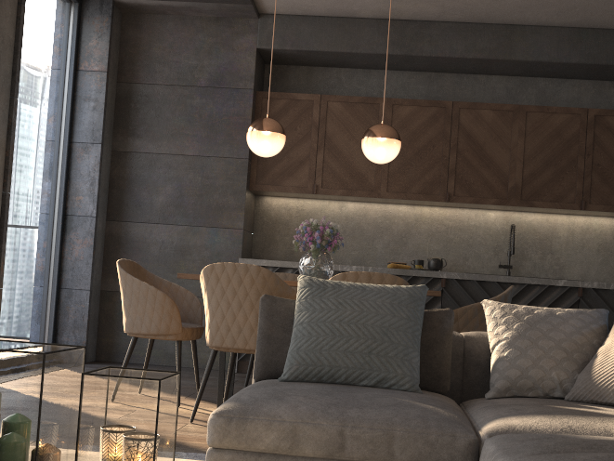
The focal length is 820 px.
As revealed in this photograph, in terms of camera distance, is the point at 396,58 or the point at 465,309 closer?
the point at 465,309

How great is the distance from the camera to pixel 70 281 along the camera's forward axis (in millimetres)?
6735

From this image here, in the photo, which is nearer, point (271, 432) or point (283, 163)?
point (271, 432)

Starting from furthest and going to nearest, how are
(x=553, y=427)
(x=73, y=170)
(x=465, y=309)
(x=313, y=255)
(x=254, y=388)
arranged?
1. (x=73, y=170)
2. (x=313, y=255)
3. (x=465, y=309)
4. (x=254, y=388)
5. (x=553, y=427)

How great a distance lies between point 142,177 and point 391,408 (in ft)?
16.1

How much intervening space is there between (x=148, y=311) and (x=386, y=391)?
222 cm

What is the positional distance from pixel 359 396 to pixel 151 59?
5.12m

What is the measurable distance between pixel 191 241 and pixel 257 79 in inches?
60.1

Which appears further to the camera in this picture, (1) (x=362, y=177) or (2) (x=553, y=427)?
(1) (x=362, y=177)

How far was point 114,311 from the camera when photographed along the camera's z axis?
7019 mm

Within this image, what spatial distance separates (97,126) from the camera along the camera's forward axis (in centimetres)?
682

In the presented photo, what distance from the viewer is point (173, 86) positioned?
7.13 m

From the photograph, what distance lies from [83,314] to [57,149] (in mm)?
1348

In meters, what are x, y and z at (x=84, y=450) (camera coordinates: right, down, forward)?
(-0.41, 0.40, 1.49)

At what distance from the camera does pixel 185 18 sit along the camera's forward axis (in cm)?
716

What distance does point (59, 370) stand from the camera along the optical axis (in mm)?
1490

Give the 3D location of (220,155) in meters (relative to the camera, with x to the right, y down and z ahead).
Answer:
(-0.73, -0.63, 7.04)

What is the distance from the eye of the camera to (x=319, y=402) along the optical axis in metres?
2.60

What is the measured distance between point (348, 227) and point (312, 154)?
0.75m

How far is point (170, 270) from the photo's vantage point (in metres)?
7.00

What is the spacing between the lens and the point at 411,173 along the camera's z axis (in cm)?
701

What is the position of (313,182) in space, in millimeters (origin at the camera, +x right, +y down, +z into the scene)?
(57, -409, 7082)

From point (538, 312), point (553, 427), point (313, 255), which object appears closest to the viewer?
point (553, 427)
